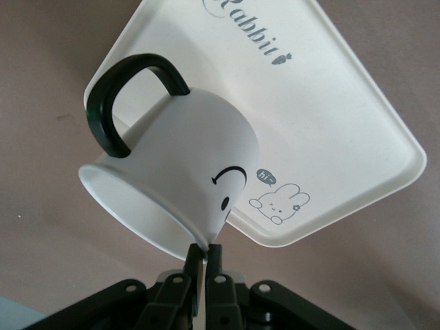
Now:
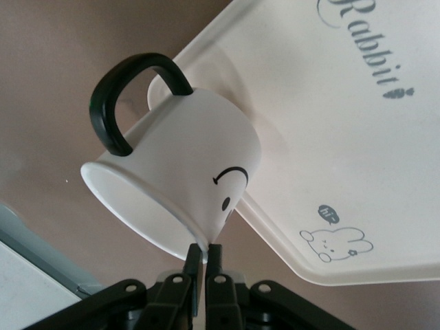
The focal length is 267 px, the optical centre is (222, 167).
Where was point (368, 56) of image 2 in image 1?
[251, 34]
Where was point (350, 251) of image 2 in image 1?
[294, 207]
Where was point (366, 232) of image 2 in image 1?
[300, 185]
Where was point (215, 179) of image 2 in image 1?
moved
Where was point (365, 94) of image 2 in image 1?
[259, 65]
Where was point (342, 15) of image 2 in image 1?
[223, 7]
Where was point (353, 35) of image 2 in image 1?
[235, 21]
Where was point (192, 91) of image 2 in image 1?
moved
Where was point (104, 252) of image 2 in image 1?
[74, 286]
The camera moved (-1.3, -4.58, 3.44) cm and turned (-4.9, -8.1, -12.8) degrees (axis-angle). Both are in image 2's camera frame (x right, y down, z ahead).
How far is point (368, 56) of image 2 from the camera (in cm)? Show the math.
In image 1: (251, 34)
Lens distortion: small
Corrected for the turn = (251, 34) rotated by (4.9, 8.1, 12.8) degrees = (326, 14)
Parallax in x = 326 − 368 = -42 px
Pixels from centre = 326 − 222 = 104 px
Depth = (focal length × move right − pixels from centre × move ahead) ÷ parallax = (267 × (-1.3) − 104 × 3.44) ÷ (-42) = (-347.1 − 357.76) ÷ (-42) = -704.86 ÷ (-42) = 16.8 cm
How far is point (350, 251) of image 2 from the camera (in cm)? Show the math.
In image 1: (294, 207)
Lens distortion: small
Corrected for the turn = (294, 207) rotated by (4.9, 8.1, 12.8) degrees = (326, 205)
Parallax in y = 205 − 251 = -46 px
Pixels from centre = 205 − 167 = 38 px
Depth = (focal length × move down − pixels from centre × move ahead) ÷ parallax = (267 × (-4.58) − 38 × 3.44) ÷ (-46) = (-1222.86 − 130.72) ÷ (-46) = -1353.58 ÷ (-46) = 29.4 cm
